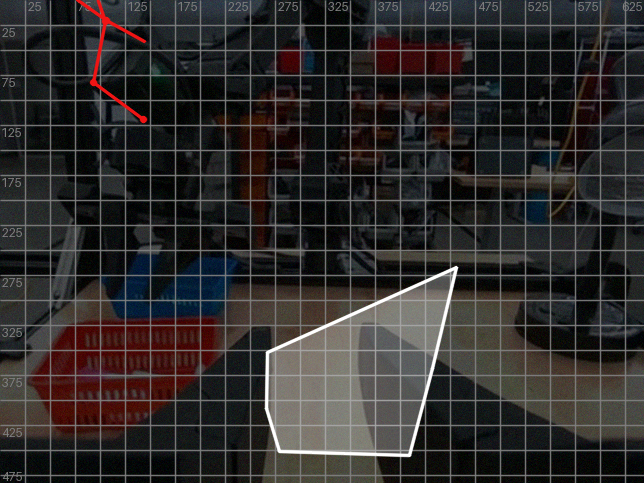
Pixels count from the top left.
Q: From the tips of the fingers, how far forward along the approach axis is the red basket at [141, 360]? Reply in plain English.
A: The red basket at [141, 360] is 12.3 inches ahead.
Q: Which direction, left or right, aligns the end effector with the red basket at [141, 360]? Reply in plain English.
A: The answer is left.
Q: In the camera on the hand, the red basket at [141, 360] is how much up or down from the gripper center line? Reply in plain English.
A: That's 8.1 inches down, gripper frame.
